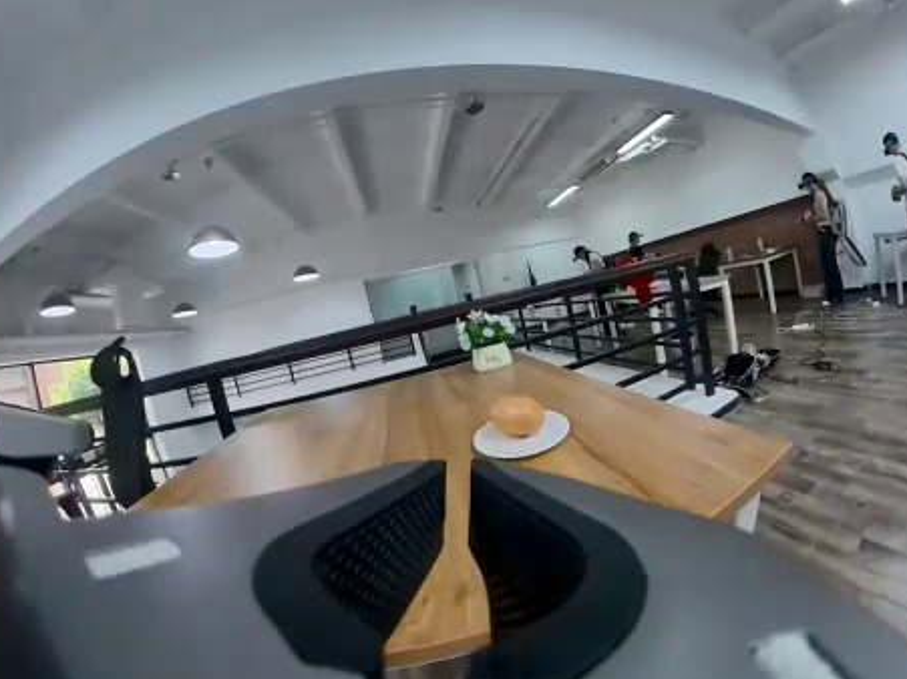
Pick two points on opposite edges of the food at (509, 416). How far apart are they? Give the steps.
Actual size ~ 8.0 cm
Edges: (491, 416), (543, 416)
Size in the image = 543 - 491 = 52 px
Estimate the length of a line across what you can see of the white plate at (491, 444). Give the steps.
Actual size ~ 14.6 cm
Edges: (475, 446), (568, 427)
Size in the image = sqrt((568 - 475)**2 + (446 - 427)**2) = 95 px
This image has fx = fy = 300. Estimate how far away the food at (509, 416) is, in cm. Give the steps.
Depth = focal length * actual size / size in the image = 300 * 8.0 / 52 = 46.2 cm
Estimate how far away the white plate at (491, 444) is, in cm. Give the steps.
Depth = focal length * actual size / size in the image = 300 * 14.6 / 95 = 46.1 cm
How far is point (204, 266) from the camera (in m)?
5.32
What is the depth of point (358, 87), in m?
1.23
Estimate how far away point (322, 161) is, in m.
4.18
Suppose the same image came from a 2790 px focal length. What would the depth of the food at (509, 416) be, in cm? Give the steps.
Depth = focal length * actual size / size in the image = 2790 * 8.0 / 52 = 429.2 cm
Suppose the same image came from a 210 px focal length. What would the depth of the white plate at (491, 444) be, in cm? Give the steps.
Depth = focal length * actual size / size in the image = 210 * 14.6 / 95 = 32.3 cm
